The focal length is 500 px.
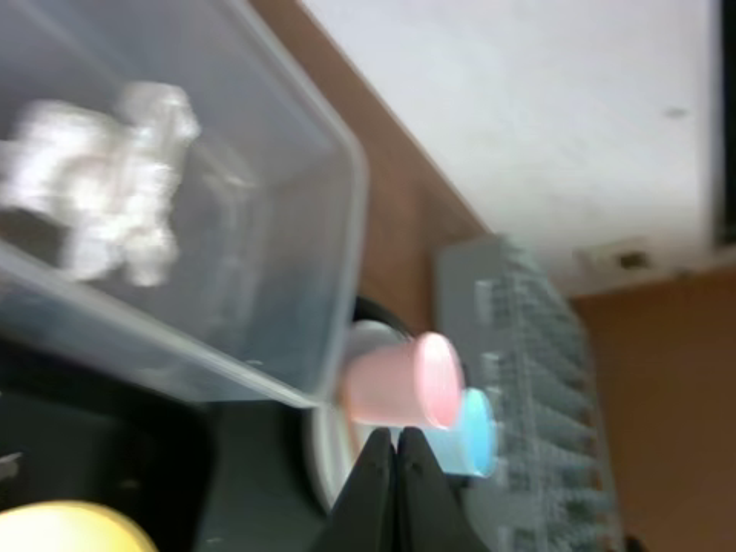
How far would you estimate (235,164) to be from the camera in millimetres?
375

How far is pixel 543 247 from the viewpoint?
0.994m

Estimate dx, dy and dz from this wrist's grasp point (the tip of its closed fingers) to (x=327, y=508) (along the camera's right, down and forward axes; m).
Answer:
(-0.036, 0.144, 0.288)

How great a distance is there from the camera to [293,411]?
0.384m

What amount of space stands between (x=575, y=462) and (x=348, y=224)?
0.668 m

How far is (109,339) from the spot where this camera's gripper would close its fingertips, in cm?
16.4

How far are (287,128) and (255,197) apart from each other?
73mm

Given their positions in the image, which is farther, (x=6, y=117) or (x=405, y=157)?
(x=405, y=157)

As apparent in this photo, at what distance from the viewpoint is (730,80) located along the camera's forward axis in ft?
1.966

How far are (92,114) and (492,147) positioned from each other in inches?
23.10

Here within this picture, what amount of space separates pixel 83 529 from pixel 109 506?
0.065 meters

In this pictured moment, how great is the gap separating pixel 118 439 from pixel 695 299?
44.78 inches

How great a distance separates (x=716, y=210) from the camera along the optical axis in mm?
854

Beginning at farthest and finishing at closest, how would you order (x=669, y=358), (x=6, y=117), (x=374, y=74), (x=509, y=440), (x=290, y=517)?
1. (x=669, y=358)
2. (x=374, y=74)
3. (x=509, y=440)
4. (x=290, y=517)
5. (x=6, y=117)

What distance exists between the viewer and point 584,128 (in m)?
0.683

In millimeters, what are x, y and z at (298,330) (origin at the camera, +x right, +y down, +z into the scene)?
(-40, 32, 295)

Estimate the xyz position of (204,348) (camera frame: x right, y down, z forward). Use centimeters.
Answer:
(-6.5, 2.9, 20.6)

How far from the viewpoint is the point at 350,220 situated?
1.041 feet

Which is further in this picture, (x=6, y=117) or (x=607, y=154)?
(x=607, y=154)

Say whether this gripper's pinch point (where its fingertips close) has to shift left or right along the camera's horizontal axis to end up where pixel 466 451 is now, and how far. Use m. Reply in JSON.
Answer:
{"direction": "right", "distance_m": 0.079}

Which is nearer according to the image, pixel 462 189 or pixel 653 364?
pixel 462 189

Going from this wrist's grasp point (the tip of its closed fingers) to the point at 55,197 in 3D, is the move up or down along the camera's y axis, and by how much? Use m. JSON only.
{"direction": "up", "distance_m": 0.071}

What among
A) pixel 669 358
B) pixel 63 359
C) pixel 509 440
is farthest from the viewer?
pixel 669 358

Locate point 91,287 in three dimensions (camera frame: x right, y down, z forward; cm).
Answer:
(-14.6, 0.6, 27.3)

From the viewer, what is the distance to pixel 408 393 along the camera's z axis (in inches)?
14.36

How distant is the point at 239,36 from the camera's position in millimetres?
282

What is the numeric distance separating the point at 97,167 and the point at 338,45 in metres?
0.408
